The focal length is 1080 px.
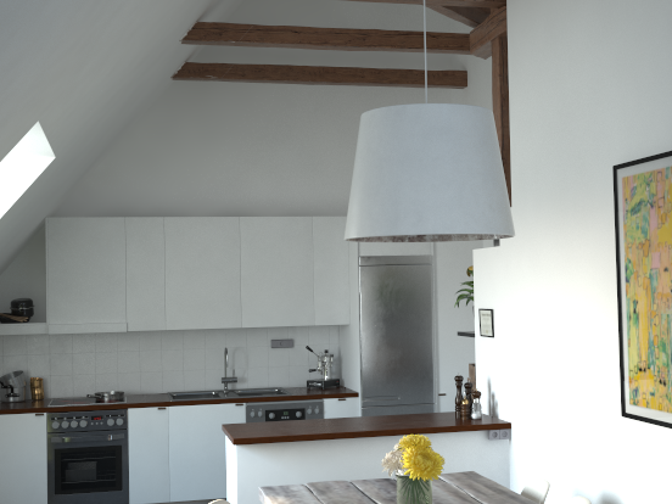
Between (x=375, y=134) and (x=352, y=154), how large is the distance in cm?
535

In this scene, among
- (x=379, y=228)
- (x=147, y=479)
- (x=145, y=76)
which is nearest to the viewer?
(x=379, y=228)

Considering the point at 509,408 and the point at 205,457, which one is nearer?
the point at 509,408

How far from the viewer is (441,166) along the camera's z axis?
4.09 m

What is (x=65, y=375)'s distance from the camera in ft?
29.6

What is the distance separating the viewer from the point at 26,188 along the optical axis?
662cm

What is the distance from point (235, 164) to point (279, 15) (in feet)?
4.51

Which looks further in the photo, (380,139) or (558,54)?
(558,54)

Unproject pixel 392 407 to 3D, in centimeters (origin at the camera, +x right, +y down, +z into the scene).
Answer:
(46, 126, 873)

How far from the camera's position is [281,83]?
9122 mm

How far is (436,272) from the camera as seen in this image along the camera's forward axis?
8.88 meters

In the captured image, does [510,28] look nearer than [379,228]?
No

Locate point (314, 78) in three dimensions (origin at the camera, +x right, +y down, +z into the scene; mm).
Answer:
(-174, -1450, 9063)

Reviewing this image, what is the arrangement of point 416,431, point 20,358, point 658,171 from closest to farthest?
1. point 658,171
2. point 416,431
3. point 20,358

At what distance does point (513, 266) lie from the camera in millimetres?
6455

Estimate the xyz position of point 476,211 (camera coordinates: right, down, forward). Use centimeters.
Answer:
(54, -16, 410)

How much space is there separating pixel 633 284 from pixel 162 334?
519 cm

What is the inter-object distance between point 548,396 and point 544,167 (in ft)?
4.18

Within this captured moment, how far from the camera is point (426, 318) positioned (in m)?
8.82

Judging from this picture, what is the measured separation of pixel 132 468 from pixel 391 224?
4941mm

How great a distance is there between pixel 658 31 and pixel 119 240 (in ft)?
17.0

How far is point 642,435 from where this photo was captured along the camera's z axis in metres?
4.84

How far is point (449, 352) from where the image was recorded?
8881mm
